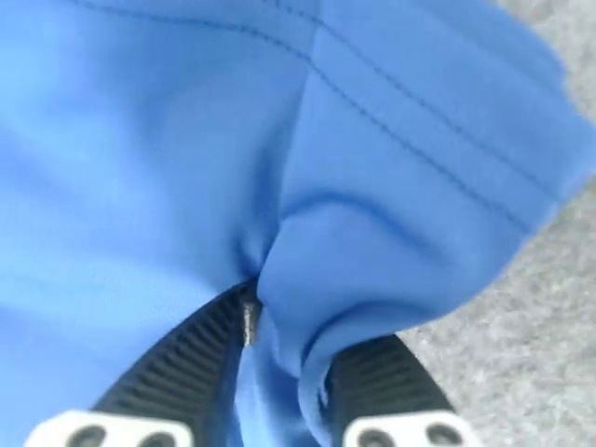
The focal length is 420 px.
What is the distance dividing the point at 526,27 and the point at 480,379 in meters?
0.098

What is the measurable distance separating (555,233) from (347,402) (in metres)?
0.070

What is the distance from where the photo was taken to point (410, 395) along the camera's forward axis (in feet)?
0.283

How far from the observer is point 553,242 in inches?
4.37

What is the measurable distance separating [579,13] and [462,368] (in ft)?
0.322

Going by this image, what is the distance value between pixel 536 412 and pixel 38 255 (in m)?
0.163

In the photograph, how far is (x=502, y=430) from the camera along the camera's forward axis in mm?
136

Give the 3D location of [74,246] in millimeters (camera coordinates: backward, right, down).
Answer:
(-129, -71, 7)

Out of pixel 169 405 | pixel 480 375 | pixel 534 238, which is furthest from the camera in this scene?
pixel 480 375

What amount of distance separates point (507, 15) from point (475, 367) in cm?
9.6

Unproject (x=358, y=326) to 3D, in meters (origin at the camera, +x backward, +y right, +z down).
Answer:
(-0.107, 0.013, 0.026)

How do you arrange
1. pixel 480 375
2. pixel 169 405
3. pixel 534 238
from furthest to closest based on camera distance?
pixel 480 375 > pixel 534 238 > pixel 169 405

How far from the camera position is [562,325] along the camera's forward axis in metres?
0.120

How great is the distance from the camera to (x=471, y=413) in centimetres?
13.5

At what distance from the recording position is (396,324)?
10.9cm

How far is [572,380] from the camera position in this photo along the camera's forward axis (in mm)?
127

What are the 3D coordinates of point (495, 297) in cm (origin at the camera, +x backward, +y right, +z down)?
(-11.9, 5.3, 2.1)

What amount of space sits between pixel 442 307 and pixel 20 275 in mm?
127

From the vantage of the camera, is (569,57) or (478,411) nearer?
(569,57)

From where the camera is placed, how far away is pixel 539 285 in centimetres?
11.6

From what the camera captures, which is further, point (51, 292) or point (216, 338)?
point (51, 292)

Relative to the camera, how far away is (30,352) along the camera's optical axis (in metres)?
0.139

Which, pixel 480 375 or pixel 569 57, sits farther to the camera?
pixel 480 375
